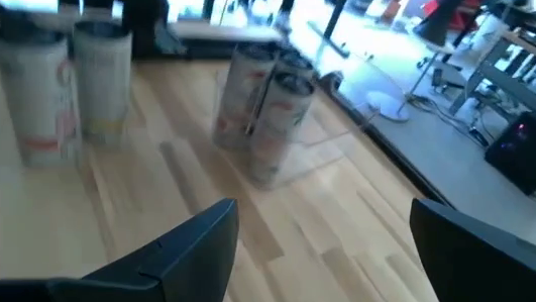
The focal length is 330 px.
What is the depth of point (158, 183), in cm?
42.6
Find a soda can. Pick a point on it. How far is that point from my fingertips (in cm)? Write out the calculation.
Where the fingertips would meet: pixel (330, 210), depth ≈ 10.9 cm
Soda can: pixel (34, 68), depth ≈ 30.3 cm
Ahead = object depth − fingertip depth = 30.3 − 10.9 = 19.4 cm
Right of the fingertips ≈ -25.7 cm
Down from the fingertips ≈ -9.9 cm
Distance = √(ahead² + right² + down²) = √(19.4² + (-25.7)² + (-9.9)²) = 33.7 cm
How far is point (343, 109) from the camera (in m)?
0.729
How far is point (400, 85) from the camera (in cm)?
329.5
